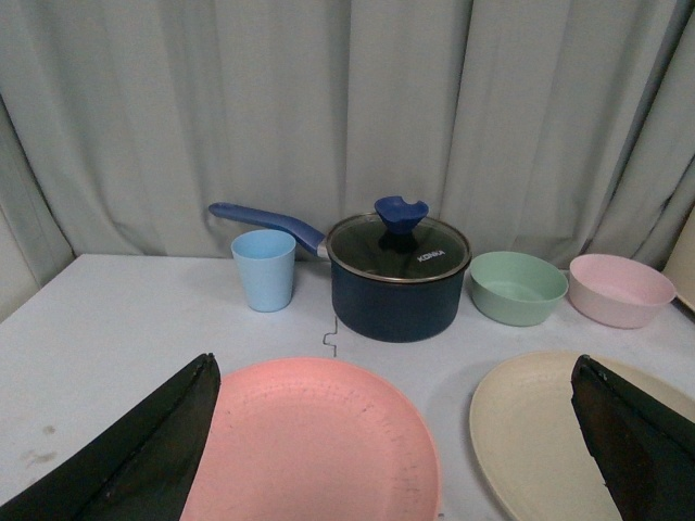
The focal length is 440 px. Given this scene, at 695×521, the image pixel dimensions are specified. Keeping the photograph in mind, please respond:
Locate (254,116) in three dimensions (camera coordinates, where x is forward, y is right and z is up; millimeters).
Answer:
(507, -109, 176)

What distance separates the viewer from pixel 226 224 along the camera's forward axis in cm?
60.4

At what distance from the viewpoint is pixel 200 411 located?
90 mm

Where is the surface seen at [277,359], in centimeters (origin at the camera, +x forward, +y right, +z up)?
(42.8, -6.9, -9.2)

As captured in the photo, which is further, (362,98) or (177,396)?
(362,98)

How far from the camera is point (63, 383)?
0.442 meters

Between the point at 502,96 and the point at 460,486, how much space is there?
0.404 metres

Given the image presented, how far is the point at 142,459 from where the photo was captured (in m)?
0.070

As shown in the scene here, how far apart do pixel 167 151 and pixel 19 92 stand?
0.173 meters

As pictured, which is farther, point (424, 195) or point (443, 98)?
point (424, 195)

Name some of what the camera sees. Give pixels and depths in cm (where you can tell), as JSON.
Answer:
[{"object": "cream plate", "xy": [543, 434]}, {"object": "pink plate", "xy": [310, 445], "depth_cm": 37.7}]

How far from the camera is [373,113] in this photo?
0.499m

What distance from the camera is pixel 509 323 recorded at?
1.742ft

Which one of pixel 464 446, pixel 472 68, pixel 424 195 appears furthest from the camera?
pixel 424 195

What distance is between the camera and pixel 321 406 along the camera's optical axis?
414 millimetres

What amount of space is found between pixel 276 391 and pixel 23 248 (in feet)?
1.317

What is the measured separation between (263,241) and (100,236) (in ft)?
0.874

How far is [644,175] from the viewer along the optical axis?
542mm
